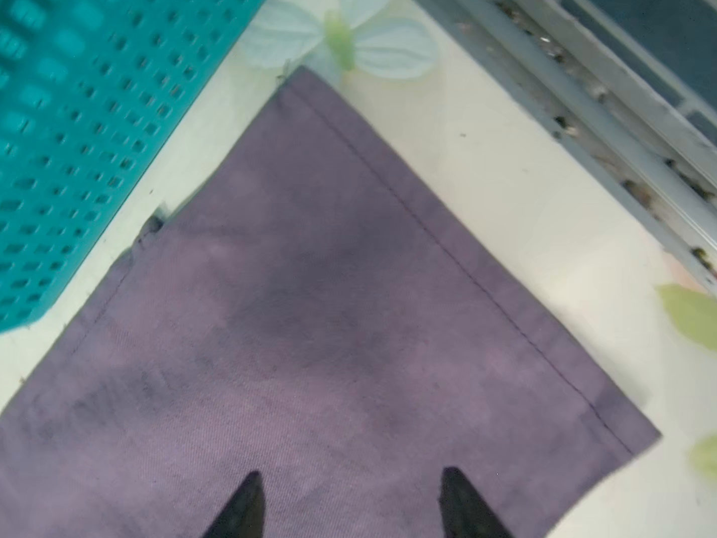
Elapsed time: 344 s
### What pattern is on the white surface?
Flowers and leaves

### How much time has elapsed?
344 s

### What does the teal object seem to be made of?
Plastic

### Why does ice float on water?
Ice floats because it is less dense than liquid water.

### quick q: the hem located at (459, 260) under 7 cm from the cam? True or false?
false

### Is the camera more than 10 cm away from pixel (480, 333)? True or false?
true

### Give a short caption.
Purple cloth beside a teal basket

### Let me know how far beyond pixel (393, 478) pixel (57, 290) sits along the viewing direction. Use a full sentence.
The front-to-back separation from pixel (393, 478) back to pixel (57, 290) is 3.0 cm.

